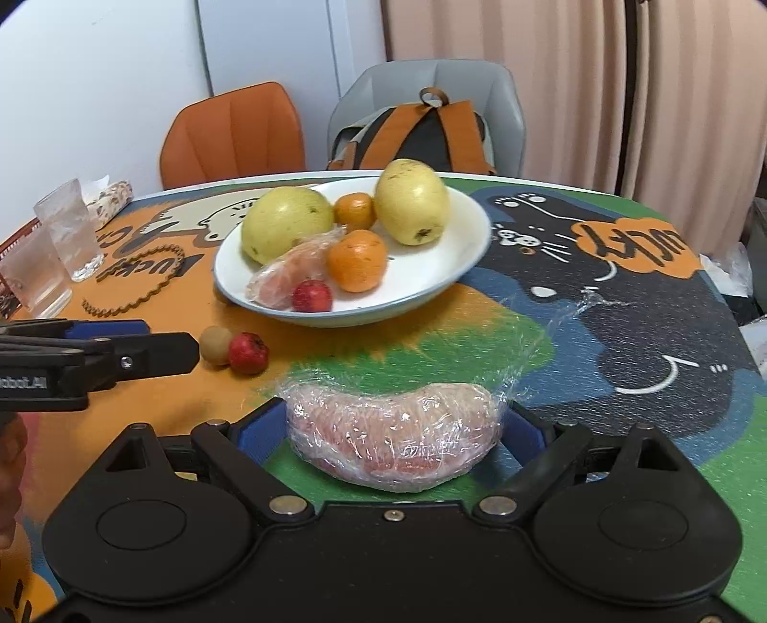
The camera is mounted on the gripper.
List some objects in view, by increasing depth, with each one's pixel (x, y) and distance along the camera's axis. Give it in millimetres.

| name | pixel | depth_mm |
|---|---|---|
| brown longan fruit | [214, 341] | 203 |
| orange tangerine | [357, 263] | 226 |
| yellow-green pear | [283, 217] | 244 |
| yellow-green pear | [412, 202] | 255 |
| white bowl | [413, 276] | 259 |
| orange tangerine | [355, 211] | 290 |
| gray chair | [490, 86] | 646 |
| orange and black backpack | [437, 132] | 653 |
| orange chair | [256, 130] | 933 |
| beige curtain | [565, 59] | 994 |

